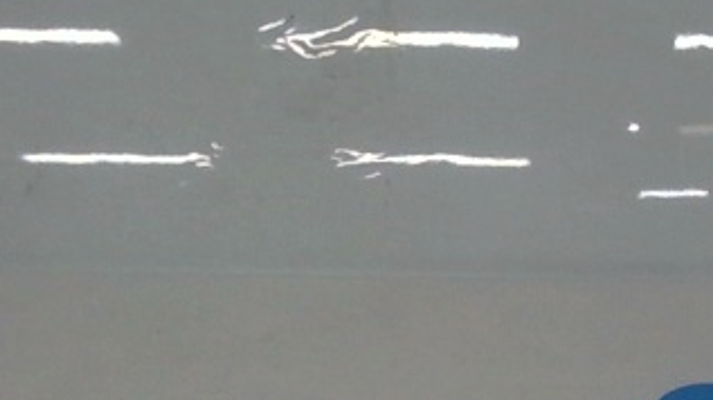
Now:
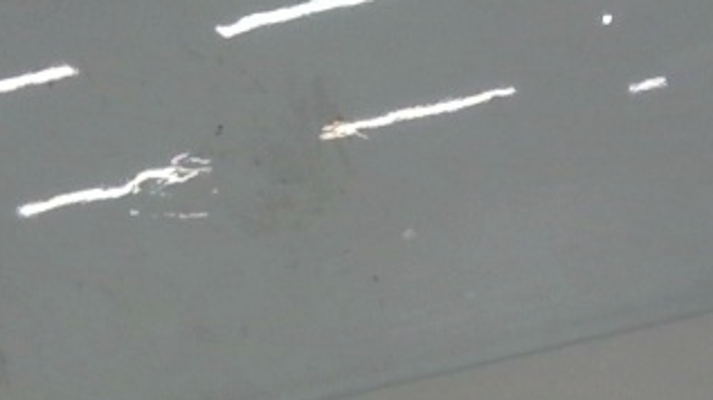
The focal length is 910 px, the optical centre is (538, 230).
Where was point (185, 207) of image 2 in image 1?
[241, 77]
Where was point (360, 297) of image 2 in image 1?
[370, 196]
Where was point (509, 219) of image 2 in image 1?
[517, 160]
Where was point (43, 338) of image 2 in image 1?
[83, 161]
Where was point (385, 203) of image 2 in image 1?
[415, 119]
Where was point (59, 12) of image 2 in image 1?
out of view
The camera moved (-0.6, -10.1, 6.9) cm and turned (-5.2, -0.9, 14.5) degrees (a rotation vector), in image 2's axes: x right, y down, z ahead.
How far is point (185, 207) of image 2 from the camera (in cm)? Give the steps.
Same point in image 1: (241, 77)
Lens distortion: small
Without the rotation = (241, 77) rotated by (5.2, 0.9, -14.5) degrees = (213, 72)
Disparity in y = 72 - 207 = -135 px
Pixels from centre = 72 - 230 = -158 px
Depth = (focal length * move down - pixels from centre * move ahead) / disparity = (910 * (-10.1) - (-158) * 6.9) / (-135) = (-9191 - (-1090.2)) / (-135) = -8100.8 / (-135) = 60.0 cm
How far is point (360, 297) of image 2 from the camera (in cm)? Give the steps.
Same point in image 1: (370, 196)
Lens distortion: small
Without the rotation = (370, 196) rotated by (5.2, 0.9, -14.5) degrees = (370, 156)
Disparity in y = 156 - 297 = -141 px
Pixels from centre = 156 - 230 = -74 px
Depth = (focal length * move down - pixels from centre * move ahead) / disparity = (910 * (-10.1) - (-74) * 6.9) / (-141) = (-9191 - (-510.6)) / (-141) = -8680.4 / (-141) = 61.6 cm
